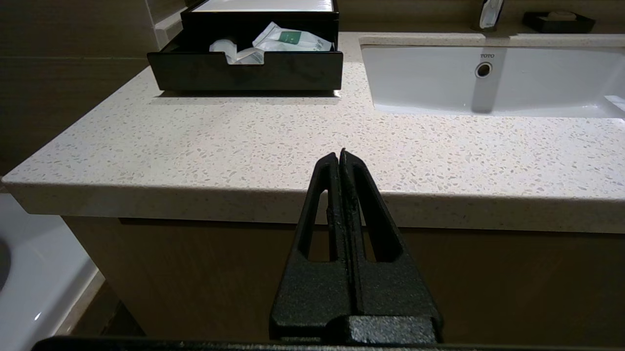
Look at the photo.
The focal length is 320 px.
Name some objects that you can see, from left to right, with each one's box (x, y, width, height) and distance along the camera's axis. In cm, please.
white bathtub: [0, 194, 97, 157], 44.6 cm
black drawer box: [147, 0, 196, 91], 34.9 cm
white plastic packet: [209, 39, 28, 25], 43.5 cm
white plastic packet: [234, 47, 30, 17], 38.0 cm
white plastic packet: [252, 22, 81, 29], 40.3 cm
white sink: [362, 45, 263, 73], 62.4 cm
black soap dish: [522, 12, 73, 22], 61.0 cm
soap bar: [539, 11, 38, 10], 61.2 cm

